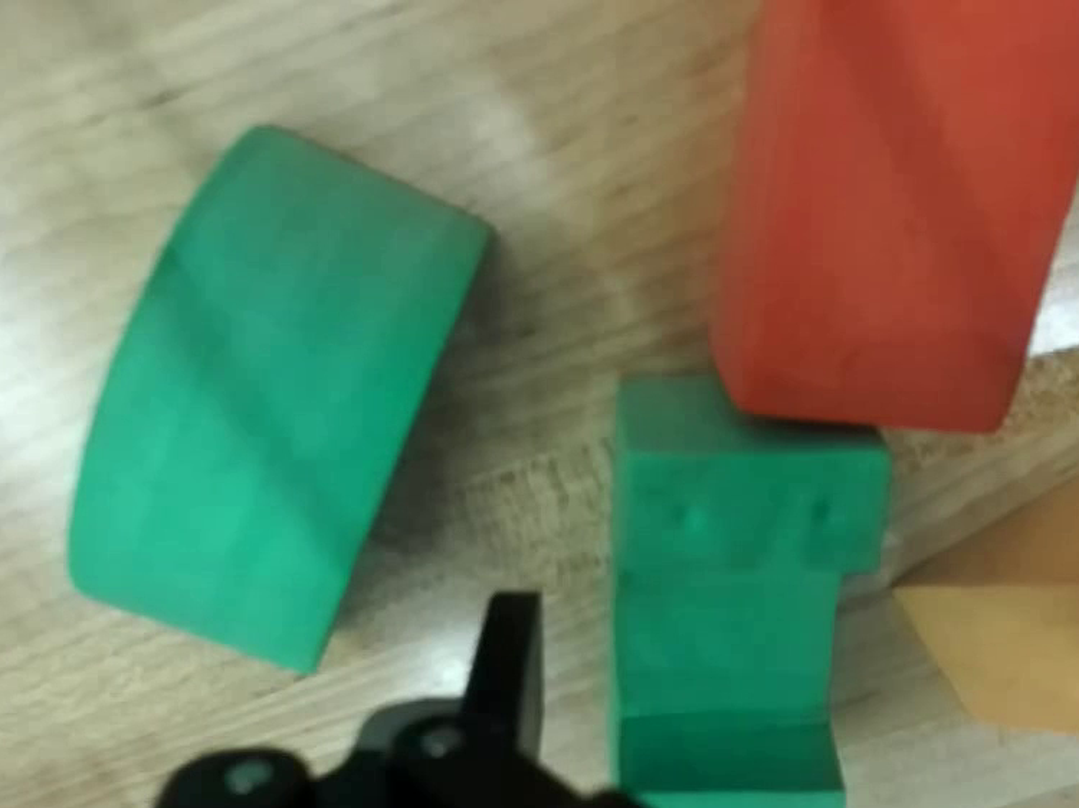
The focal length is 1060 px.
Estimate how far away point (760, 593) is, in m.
0.166
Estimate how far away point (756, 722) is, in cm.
17.5
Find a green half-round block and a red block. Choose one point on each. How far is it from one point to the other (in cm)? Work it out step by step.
Green half-round block: at (310, 282), depth ~ 13.9 cm
Red block: at (922, 98), depth ~ 12.3 cm
Gap across the image ~ 7.8 cm
Depth gap = 13.9 - 12.3 = 1.6 cm
Straight-line distance = sqrt(gap across the image**2 + depth gap**2) = sqrt(7.8**2 + 1.6**2) = 8.0 cm
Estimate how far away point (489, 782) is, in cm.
10.7
